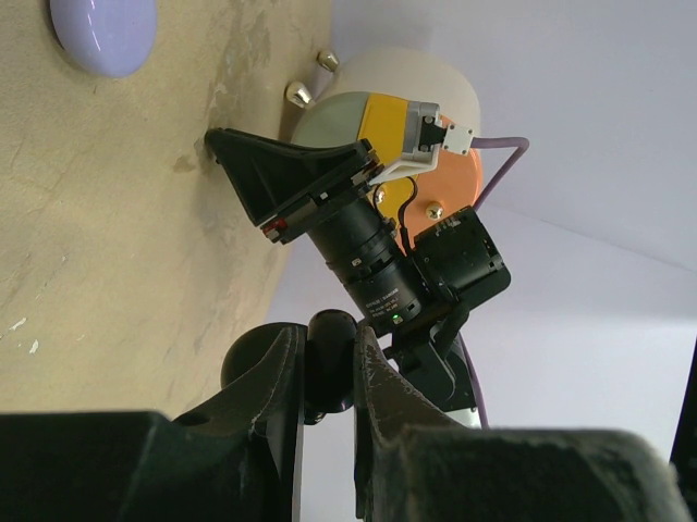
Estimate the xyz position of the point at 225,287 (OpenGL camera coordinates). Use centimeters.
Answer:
(-15.5, -2.8, -51.3)

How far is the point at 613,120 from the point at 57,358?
0.724 meters

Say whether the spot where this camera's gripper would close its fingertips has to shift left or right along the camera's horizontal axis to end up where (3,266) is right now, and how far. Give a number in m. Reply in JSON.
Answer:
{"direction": "left", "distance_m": 0.143}

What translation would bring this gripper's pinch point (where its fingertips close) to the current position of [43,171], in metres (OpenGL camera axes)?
(-0.129, 0.066, -0.036)

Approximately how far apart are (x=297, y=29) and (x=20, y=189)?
36.2cm

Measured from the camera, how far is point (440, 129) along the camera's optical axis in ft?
0.944

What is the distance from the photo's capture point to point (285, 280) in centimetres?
88.9

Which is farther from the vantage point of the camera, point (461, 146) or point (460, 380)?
point (460, 380)

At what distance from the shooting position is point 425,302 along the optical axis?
343 millimetres

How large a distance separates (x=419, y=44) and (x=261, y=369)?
60.9cm

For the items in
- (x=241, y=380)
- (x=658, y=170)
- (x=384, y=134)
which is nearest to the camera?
(x=241, y=380)

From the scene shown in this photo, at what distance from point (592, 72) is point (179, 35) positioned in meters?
0.530

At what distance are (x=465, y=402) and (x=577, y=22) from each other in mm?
457

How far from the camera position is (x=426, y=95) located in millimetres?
467

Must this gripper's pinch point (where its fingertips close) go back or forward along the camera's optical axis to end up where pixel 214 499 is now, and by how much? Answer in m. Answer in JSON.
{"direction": "back", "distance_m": 0.111}

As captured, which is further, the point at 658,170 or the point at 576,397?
the point at 576,397

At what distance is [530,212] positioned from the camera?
3.171 ft

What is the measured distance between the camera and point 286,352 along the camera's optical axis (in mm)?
114

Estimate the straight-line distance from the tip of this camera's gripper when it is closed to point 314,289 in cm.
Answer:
74.2

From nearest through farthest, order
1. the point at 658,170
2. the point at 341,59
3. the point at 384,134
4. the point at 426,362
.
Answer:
1. the point at 426,362
2. the point at 384,134
3. the point at 341,59
4. the point at 658,170

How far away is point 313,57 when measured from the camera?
54.6 centimetres

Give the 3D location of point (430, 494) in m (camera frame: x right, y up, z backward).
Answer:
(0.005, -0.016, -0.030)

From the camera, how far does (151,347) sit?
0.360 metres

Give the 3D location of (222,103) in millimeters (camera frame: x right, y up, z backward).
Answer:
(-105, 128, -336)

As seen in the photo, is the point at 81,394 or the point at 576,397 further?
the point at 576,397

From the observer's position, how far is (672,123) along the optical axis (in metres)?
0.590

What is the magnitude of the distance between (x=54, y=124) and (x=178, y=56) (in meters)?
0.099
